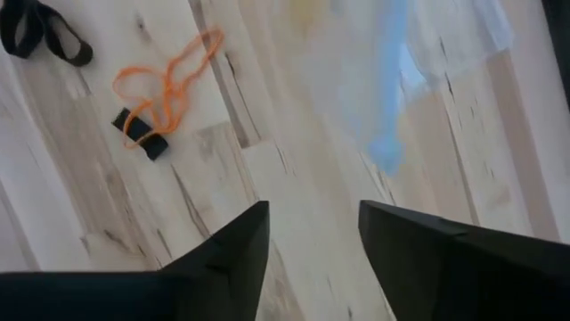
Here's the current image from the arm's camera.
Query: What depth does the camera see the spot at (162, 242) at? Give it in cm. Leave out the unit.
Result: 28.3
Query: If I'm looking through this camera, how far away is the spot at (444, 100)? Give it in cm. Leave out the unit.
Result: 30.5
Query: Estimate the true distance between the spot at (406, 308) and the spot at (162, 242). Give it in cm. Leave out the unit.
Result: 26.3
